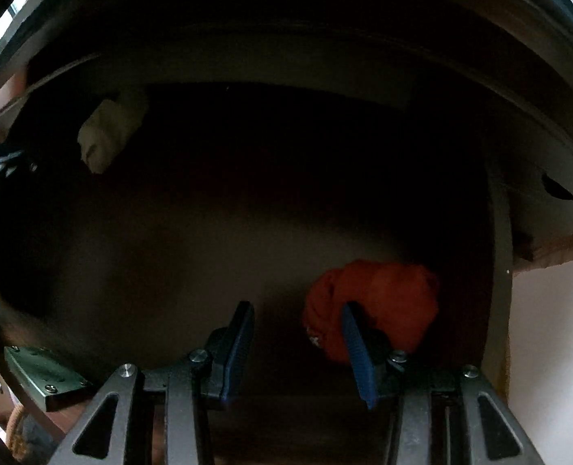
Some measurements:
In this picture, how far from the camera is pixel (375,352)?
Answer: 7.9 cm
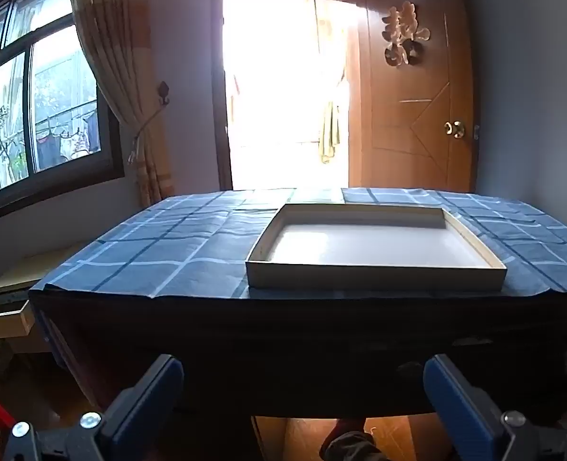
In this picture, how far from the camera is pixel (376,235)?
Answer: 45.5 cm
